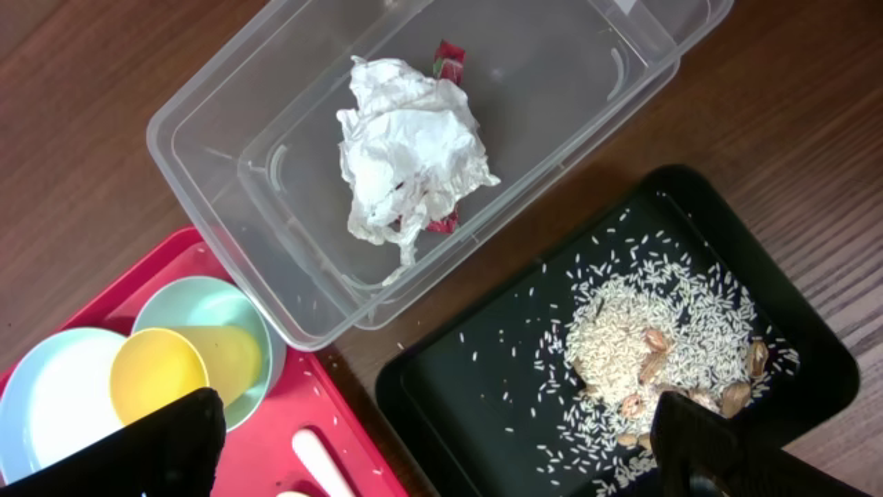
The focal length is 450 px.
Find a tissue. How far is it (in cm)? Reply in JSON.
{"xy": [411, 149], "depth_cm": 31.3}
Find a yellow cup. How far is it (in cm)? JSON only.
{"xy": [182, 359], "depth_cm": 32.7}
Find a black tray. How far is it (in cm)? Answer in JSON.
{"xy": [449, 413], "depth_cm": 35.0}
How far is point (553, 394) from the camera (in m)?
0.338
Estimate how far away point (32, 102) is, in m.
0.422
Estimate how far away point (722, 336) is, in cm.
32.0
